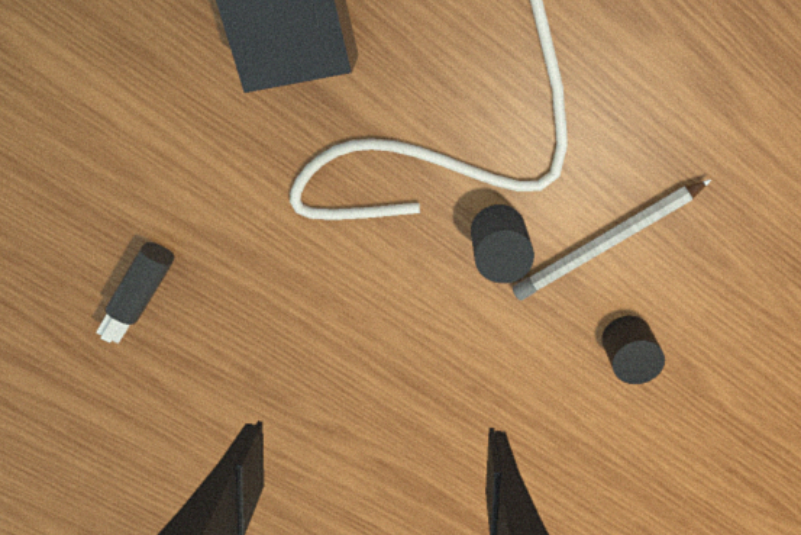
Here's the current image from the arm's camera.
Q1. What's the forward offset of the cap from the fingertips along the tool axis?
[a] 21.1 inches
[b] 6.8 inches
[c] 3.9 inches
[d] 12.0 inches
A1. b

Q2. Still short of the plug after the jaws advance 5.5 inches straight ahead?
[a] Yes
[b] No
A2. a

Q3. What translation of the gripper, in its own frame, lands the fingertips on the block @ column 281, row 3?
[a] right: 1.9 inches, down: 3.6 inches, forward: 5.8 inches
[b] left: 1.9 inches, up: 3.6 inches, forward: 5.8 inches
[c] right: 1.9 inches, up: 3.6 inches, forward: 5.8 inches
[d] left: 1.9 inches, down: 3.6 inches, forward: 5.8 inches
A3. b

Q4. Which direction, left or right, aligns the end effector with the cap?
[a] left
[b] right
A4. b

